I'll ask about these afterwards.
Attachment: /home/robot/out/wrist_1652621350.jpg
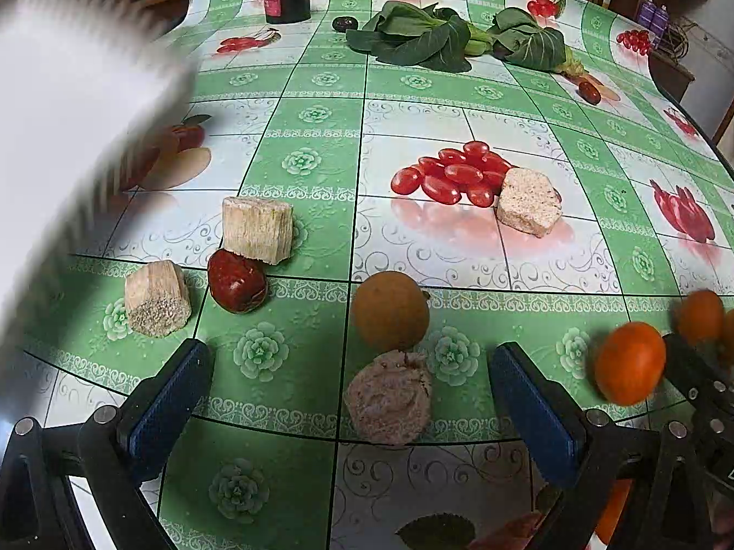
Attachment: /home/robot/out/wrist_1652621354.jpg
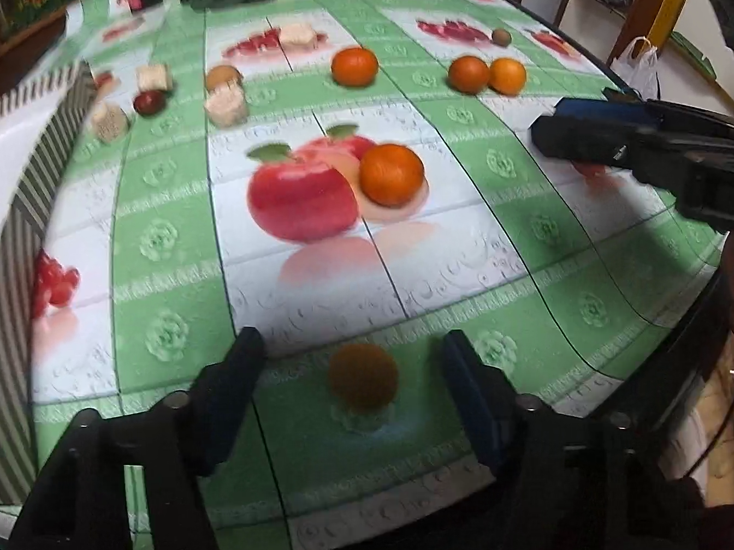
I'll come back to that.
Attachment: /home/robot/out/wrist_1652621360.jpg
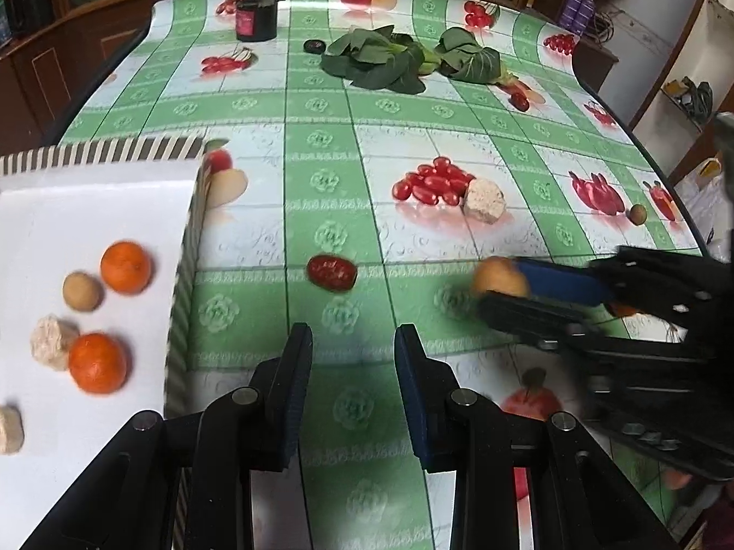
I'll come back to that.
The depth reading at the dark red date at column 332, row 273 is 0.18 metres.
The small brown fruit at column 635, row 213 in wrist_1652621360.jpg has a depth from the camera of 0.27 metres.
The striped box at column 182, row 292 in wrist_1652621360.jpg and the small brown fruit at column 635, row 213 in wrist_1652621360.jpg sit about 0.42 metres from each other.
